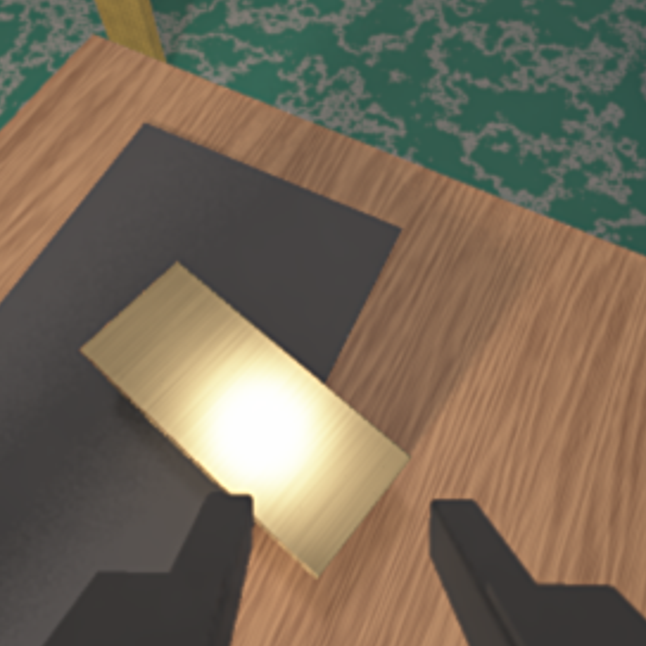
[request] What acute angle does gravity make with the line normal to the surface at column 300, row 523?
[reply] About 0°
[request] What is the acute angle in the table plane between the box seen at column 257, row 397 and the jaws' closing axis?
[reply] About 39°
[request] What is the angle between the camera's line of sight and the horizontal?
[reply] About 67°
